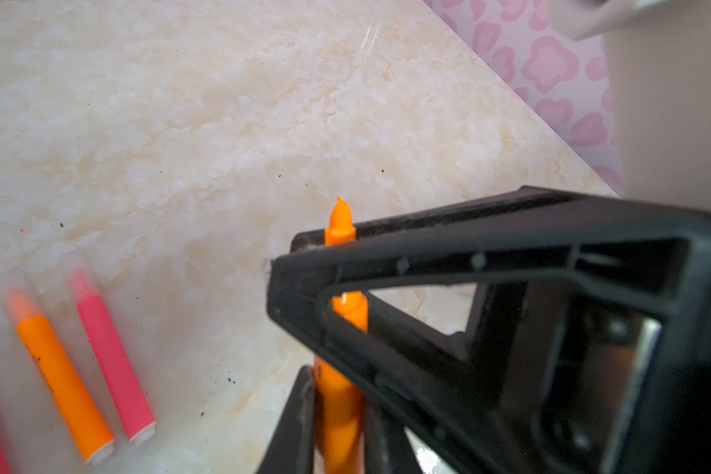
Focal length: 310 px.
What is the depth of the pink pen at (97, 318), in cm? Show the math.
Physical size ≈ 13.8 cm
Endpoints: (71, 253), (146, 439)
Size in the image = √((146 - 71)² + (439 - 253)²) = 201 px
Depth = focal length × physical size / size in the image = 310 × 13.8 / 201 = 21.3 cm
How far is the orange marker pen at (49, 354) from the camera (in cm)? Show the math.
Physical size ≈ 14.0 cm
Endpoints: (7, 274), (104, 459)
Size in the image = √((104 - 7)² + (459 - 274)²) = 209 px
Depth = focal length × physical size / size in the image = 310 × 14.0 / 209 = 20.8 cm
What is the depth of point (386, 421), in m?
0.070
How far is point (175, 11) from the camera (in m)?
0.410
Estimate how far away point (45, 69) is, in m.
0.314
